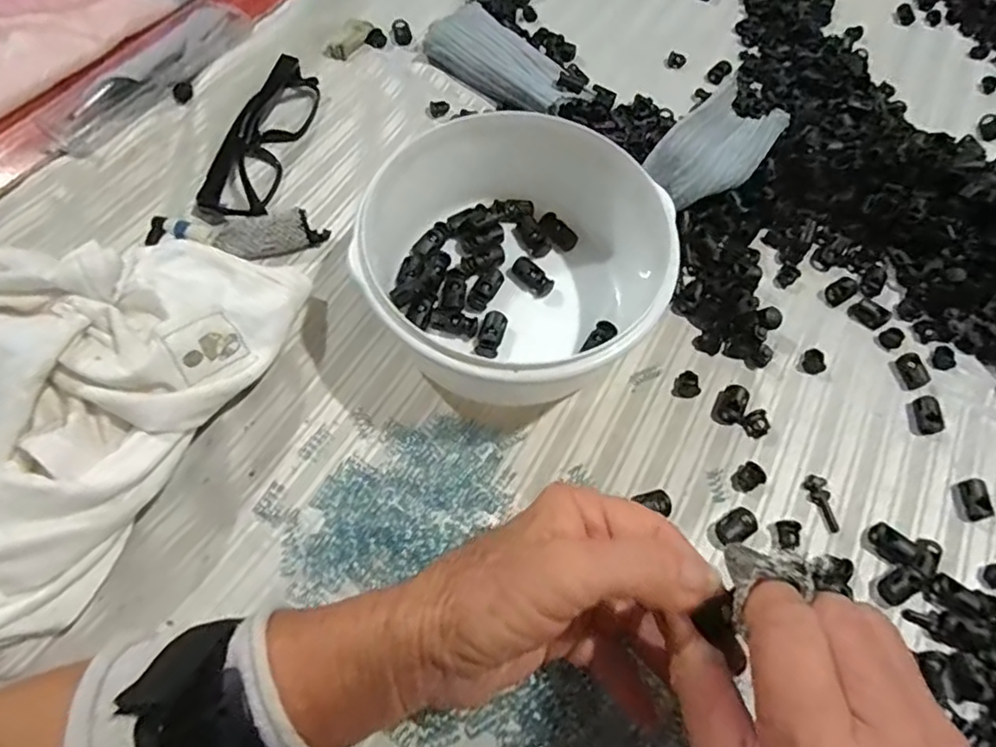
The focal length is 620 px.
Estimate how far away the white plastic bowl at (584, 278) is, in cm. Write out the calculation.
Endpoints: (348, 257), (680, 257)
True size ≈ 18.4 cm
Apparent size = 680 − 348 = 332 px
Depth = focal length × true size ÷ apparent size = 620 × 18.4 ÷ 332 = 34.4 cm
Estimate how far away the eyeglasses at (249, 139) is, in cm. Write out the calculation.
Endpoints: (297, 58), (212, 223)
True size ≈ 12.3 cm
Apparent size = √((297 − 212)² + (223 − 58)²) = 186 px
Depth = focal length × true size ÷ apparent size = 620 × 12.3 ÷ 186 = 41.0 cm
